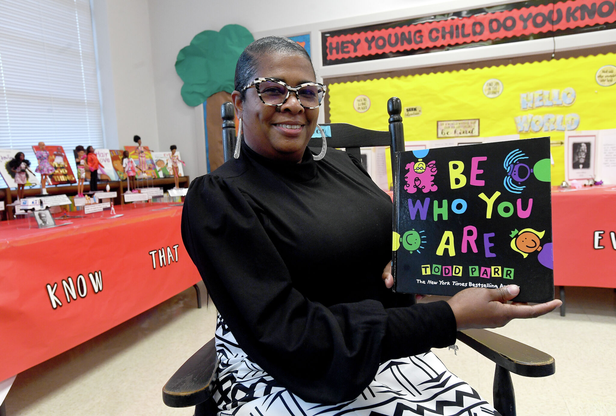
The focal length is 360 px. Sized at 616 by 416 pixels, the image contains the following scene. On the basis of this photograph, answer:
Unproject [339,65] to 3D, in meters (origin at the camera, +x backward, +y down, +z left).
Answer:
(-2.77, -1.09, -0.24)

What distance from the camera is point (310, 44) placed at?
2840 mm

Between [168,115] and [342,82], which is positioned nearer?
[342,82]

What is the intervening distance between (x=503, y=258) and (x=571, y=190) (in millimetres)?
1930

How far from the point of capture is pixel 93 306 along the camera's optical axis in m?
1.57

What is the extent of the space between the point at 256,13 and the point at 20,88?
1.83 metres

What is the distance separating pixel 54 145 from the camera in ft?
7.72

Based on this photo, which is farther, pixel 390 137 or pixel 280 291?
pixel 390 137

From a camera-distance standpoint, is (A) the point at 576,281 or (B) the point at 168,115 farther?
(B) the point at 168,115

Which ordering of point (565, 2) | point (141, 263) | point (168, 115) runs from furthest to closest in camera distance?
point (168, 115)
point (565, 2)
point (141, 263)

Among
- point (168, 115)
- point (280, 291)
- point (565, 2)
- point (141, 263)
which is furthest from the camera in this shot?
point (168, 115)

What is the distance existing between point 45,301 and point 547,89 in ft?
9.72

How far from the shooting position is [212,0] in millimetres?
3070

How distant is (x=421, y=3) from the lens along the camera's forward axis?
101 inches

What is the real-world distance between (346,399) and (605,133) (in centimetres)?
262

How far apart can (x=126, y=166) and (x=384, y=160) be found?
6.04ft

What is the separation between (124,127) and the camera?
3068mm

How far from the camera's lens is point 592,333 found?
6.34ft

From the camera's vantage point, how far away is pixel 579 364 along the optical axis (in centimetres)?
166

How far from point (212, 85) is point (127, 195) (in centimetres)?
135

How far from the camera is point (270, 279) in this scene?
2.11 feet

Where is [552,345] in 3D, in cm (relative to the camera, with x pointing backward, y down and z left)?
(-182, 69, -122)

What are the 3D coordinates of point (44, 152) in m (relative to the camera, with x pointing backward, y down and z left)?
(-2.00, -0.31, 1.45)
